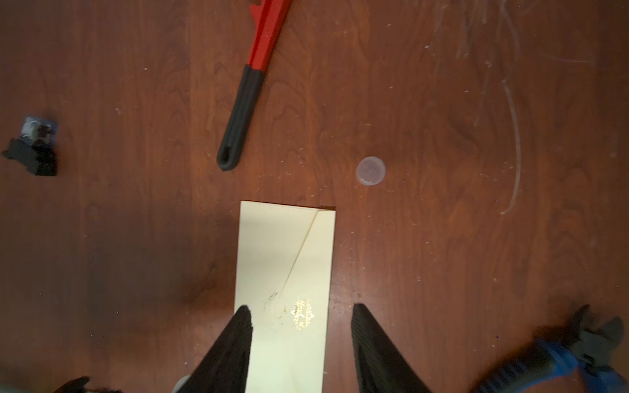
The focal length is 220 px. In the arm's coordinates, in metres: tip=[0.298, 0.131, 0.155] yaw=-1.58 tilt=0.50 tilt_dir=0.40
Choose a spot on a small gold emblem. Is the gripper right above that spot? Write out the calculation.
Small gold emblem: at (304, 313)
Going straight down, the gripper lands at: (328, 239)
Gap right in the picture: about -0.026 m
Gap up in the picture: about -0.078 m
Picture right, in the arm's axes = (cos(yaw), sin(yaw)) = (cos(-1.58), sin(-1.58)) = (-0.009, -1.000)
Picture up, in the arm's axes = (-sin(yaw), cos(yaw)) = (1.000, -0.009)
Move = gap right * picture right + gap up * picture up = -0.026 * (-0.009, -1.000) + (-0.078) * (1.000, -0.009) = (-0.078, 0.027) m
New position = tip + move = (0.298, 0.131) + (-0.078, 0.027) = (0.220, 0.158) m
Length of the move = sqrt((-0.078)^2 + 0.027^2) = 0.083 m
Lined up (within 0.02 m)? 0.083 >= 0.02, so no
